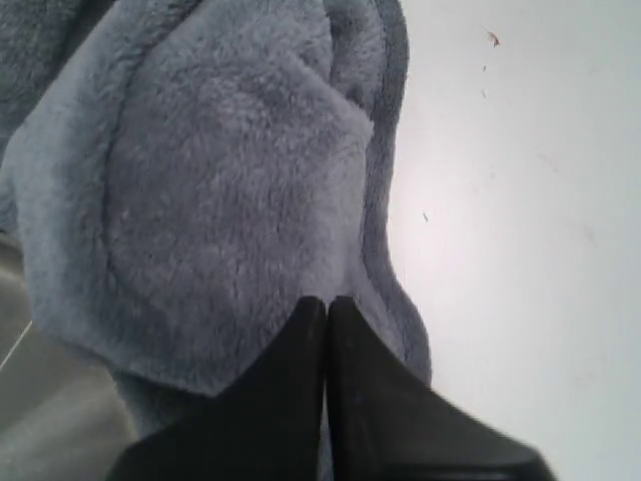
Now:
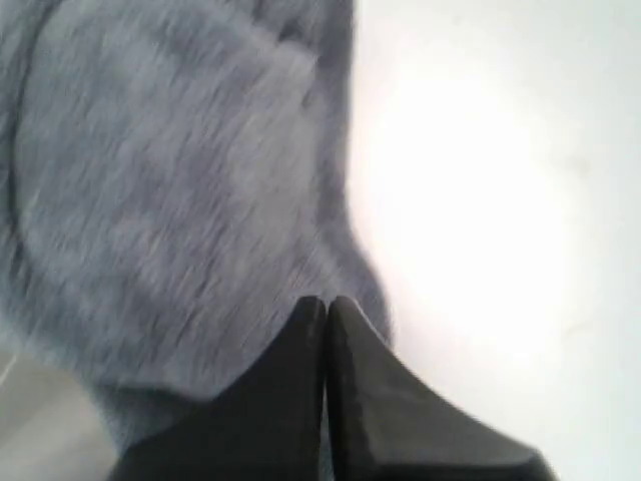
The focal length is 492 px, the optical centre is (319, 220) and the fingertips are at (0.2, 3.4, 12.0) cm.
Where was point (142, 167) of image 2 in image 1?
[235, 197]
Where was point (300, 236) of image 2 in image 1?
[351, 269]
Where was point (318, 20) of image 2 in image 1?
[374, 88]
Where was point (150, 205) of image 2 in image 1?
[240, 232]
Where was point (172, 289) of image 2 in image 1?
[257, 311]
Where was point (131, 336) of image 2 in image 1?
[216, 352]
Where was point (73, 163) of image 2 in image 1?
[166, 187]
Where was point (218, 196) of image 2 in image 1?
[301, 231]
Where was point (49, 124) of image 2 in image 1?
[145, 149]
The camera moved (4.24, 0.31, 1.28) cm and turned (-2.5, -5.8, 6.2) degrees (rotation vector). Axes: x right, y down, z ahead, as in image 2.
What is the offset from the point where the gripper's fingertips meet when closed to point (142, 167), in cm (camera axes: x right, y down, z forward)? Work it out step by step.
Same point in image 1: (235, 197)
Lens distortion: small
Corrected for the turn = (235, 197) rotated by (2.5, 5.8, -6.2) degrees = (282, 182)
Parallax in x = 282 - 142 = 140 px
Pixels from centre = 282 - 319 = -37 px
Depth = (focal length * move right - pixels from centre * move ahead) / parallax = (492 * 4.24 - (-37) * 1.28) / 140 = (2086.08 - (-47.36)) / 140 = 2133.44 / 140 = 15.2 cm
Right of the camera = (x - centre x) * depth / focal length = (142 - 319) * 15.2 / 492 = -5.5 cm
Down from the camera = (y - centre y) * depth / focal length = (167 - 220) * 15.2 / 492 = -1.6 cm
Offset = (right, down, depth) - fingertips = (-5.5, -1.6, 15.2) - (0.2, 3.4, 12.0) = (-5.7, -5.0, 3.2) cm
Is that point where the fingertips would close? no
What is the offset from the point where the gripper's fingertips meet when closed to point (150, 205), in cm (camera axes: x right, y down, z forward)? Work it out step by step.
Same point in image 1: (240, 232)
Lens distortion: small
Corrected for the turn = (240, 232) rotated by (2.5, 5.8, -6.2) degrees = (291, 216)
Parallax in x = 291 - 150 = 141 px
Pixels from centre = 291 - 319 = -28 px
Depth = (focal length * move right - pixels from centre * move ahead) / parallax = (492 * 4.24 - (-28) * 1.28) / 141 = (2086.08 - (-35.84)) / 141 = 2121.92 / 141 = 15.0 cm
Right of the camera = (x - centre x) * depth / focal length = (150 - 319) * 15.0 / 492 = -5.2 cm
Down from the camera = (y - centre y) * depth / focal length = (205 - 220) * 15.0 / 492 = -0.5 cm
Offset = (right, down, depth) - fingertips = (-5.2, -0.5, 15.0) - (0.2, 3.4, 12.0) = (-5.4, -3.9, 3.0) cm
Is that point where the fingertips would close? no
